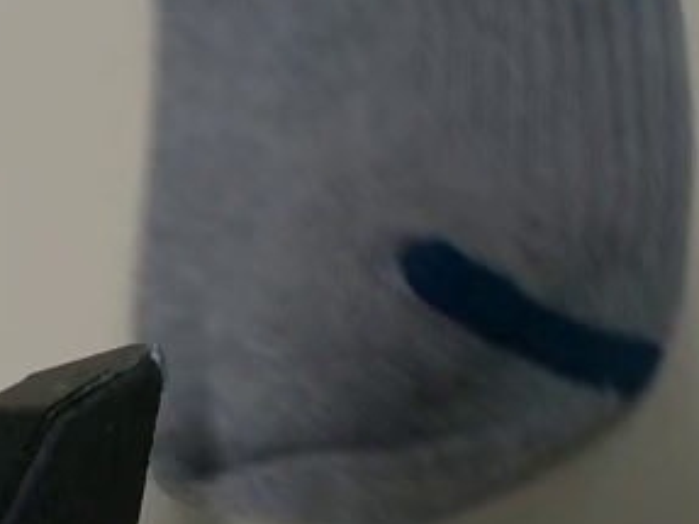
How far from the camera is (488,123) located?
11.6cm

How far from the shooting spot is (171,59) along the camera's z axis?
147 millimetres

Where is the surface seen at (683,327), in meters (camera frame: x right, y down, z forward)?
(0.040, 0.008, 0.112)

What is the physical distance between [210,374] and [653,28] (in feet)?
0.233

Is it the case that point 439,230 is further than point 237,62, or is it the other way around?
point 237,62

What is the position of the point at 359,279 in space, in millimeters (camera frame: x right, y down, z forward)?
(1, 2, 115)

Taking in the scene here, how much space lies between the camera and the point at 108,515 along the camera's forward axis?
85 millimetres

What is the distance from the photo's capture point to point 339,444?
0.117m

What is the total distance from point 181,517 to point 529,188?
62mm

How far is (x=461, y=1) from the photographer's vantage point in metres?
0.122

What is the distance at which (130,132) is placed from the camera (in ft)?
0.487

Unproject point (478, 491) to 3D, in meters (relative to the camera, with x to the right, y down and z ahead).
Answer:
(0.015, 0.027, 0.113)

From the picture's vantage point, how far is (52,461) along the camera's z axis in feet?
0.238

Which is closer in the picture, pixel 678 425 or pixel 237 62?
pixel 678 425

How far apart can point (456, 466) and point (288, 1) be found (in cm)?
6.7

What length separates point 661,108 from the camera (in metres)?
0.116

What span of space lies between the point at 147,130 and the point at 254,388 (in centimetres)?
4.8

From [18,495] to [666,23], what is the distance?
93 mm

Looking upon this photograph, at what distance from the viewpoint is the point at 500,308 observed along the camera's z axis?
111 mm
